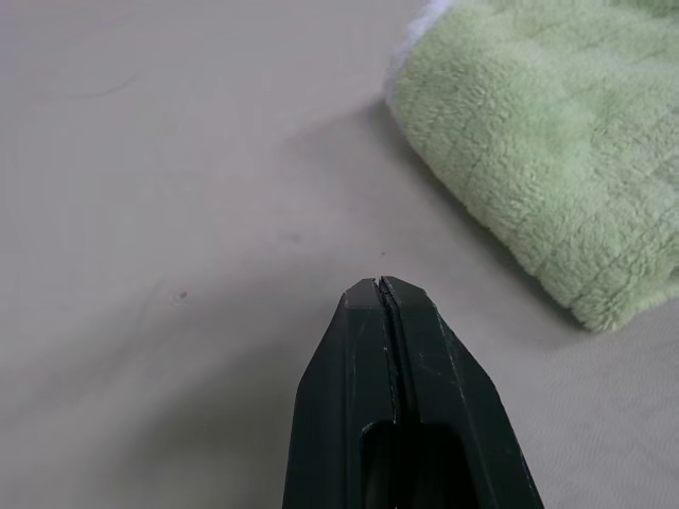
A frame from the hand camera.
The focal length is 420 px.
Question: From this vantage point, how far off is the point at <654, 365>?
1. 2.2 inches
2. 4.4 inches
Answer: 2

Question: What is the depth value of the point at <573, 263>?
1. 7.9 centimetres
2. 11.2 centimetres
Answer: 2

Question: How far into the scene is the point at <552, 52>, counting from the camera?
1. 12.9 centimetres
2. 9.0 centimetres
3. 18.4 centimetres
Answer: 1

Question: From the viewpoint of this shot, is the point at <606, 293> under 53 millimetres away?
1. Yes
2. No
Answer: 2

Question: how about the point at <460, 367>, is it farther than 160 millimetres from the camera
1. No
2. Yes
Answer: 1

